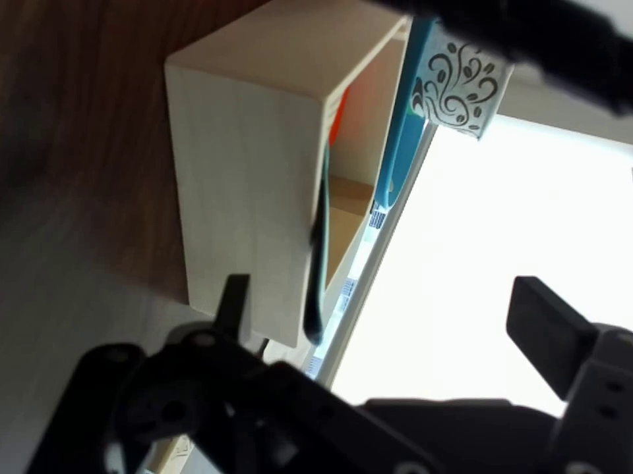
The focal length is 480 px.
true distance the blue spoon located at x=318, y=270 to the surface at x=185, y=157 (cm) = 7.0
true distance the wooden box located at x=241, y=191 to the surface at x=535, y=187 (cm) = 162.1
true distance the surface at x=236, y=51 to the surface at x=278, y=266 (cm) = 8.7
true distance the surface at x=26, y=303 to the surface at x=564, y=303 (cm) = 15.7
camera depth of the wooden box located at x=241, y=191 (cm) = 19.0
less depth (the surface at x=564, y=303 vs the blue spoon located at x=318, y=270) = surface at x=564, y=303
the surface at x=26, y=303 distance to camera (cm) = 14.1
